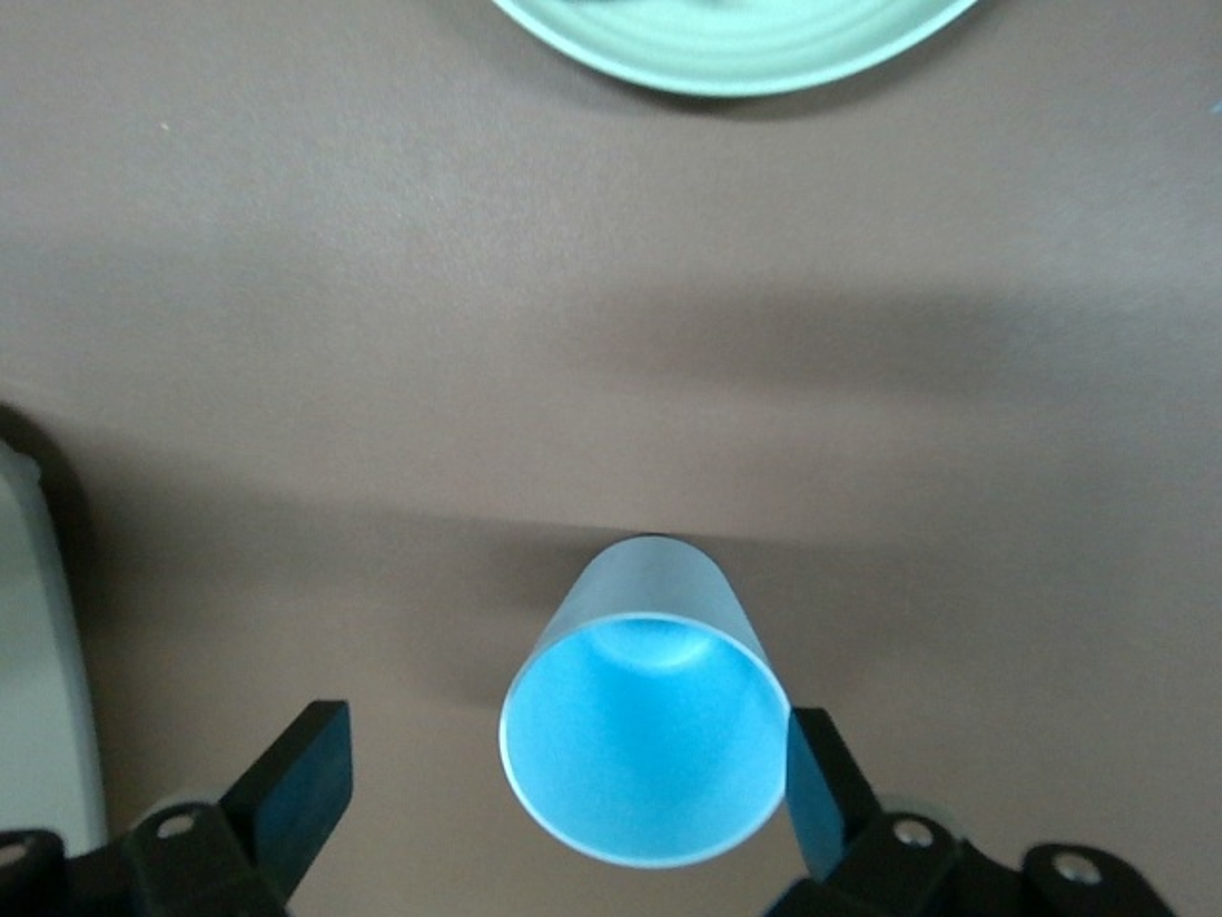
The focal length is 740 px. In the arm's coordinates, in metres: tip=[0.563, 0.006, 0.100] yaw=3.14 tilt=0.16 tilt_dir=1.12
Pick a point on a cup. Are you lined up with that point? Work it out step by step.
Cup: pixel (648, 734)
Spot straight below the gripper: (607, 573)
Error right in the picture ≈ 0.015 m
Error up in the picture ≈ -0.039 m
Picture right, in the arm's axes = (cos(yaw), sin(yaw)) = (cos(3.14), sin(3.14)) = (-1.000, 0.002)
Picture up, in the arm's axes = (-sin(yaw), cos(yaw)) = (-0.002, -1.000)
Move = error right × picture right + error up × picture up = 0.015 × (-1.000, 0.002) + (-0.039) × (-0.002, -1.000) = (-0.015, 0.039) m
Target = tip + move = (0.563, 0.006) + (-0.015, 0.039) = (0.548, 0.045) m
Distance to move = √((-0.015)² + 0.039²) = 0.042 m
Lined up (within 0.02 m)? 0.042 ≥ 0.02, so no
